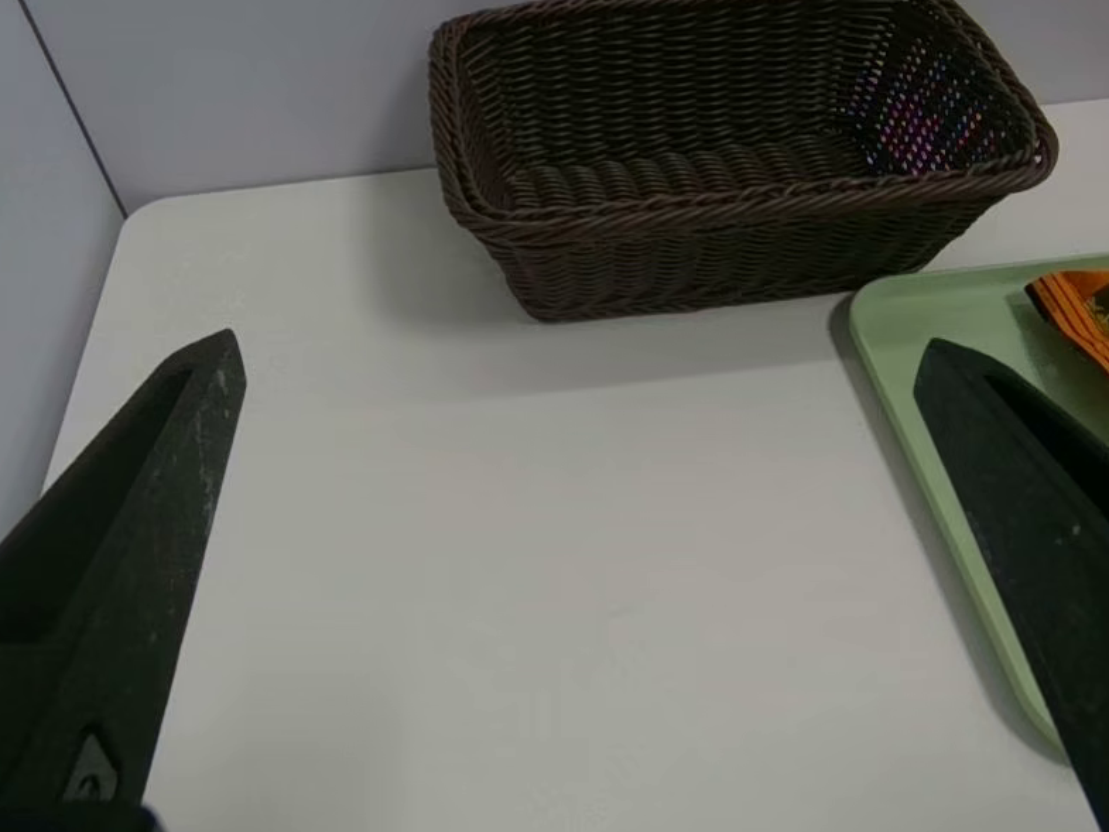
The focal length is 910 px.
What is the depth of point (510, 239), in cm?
42.0
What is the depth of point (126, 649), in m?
0.08
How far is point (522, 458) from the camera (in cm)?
45.3
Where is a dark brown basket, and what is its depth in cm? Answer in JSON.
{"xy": [719, 144], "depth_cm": 59.4}
